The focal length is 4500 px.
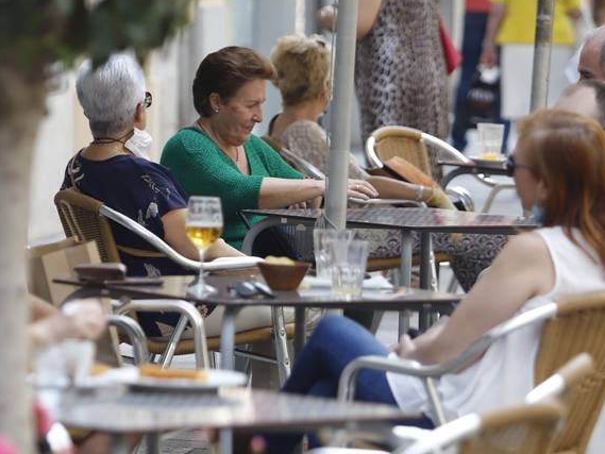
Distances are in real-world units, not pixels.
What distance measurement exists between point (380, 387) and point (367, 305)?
329mm

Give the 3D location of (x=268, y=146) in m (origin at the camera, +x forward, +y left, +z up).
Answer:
(15.18, 0.11, 0.27)

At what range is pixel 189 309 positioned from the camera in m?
11.2

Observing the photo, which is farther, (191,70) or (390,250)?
(191,70)

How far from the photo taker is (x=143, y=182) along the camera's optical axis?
13.1 meters

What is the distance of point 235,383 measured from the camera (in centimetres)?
831

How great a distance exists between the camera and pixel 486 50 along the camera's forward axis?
30.0 m

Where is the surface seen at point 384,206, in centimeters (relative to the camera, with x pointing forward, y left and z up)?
(1497, -27, 7)

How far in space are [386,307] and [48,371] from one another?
2.94 m

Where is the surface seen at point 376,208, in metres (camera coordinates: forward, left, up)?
(14.70, -0.24, 0.06)

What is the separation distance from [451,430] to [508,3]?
22.0 meters

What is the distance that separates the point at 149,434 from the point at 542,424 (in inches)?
31.9

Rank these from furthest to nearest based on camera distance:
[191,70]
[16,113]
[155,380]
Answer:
[191,70] > [155,380] > [16,113]

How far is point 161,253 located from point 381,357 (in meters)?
2.98

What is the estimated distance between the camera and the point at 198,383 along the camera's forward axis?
822 cm

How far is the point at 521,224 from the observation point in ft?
45.6

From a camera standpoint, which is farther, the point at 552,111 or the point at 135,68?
the point at 135,68

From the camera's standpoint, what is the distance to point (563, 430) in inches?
383

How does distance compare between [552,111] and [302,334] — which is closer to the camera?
[552,111]

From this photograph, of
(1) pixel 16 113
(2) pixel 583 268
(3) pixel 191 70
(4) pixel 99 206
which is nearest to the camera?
(1) pixel 16 113

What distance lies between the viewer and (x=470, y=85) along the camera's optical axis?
3163 centimetres

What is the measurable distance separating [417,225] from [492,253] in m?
1.78

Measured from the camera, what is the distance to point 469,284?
51.1 ft
